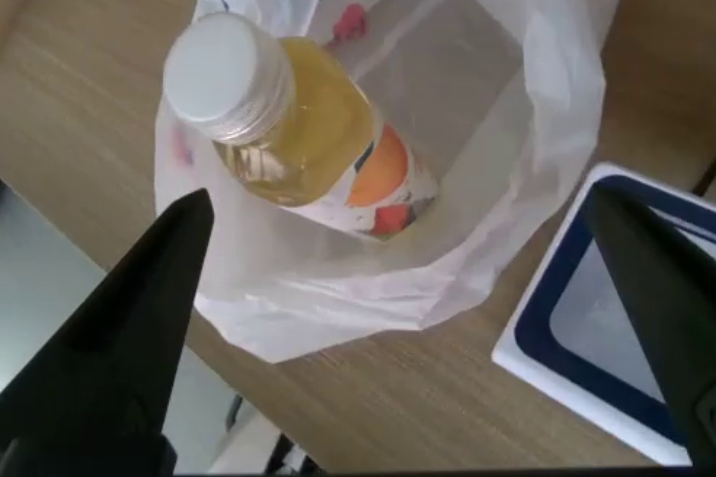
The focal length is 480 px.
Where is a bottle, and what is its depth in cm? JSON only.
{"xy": [259, 89], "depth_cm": 14.7}
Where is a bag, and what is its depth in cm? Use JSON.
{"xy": [466, 44], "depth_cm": 28.9}
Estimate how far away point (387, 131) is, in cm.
20.7
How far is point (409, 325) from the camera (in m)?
0.227
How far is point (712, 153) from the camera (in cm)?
24.1
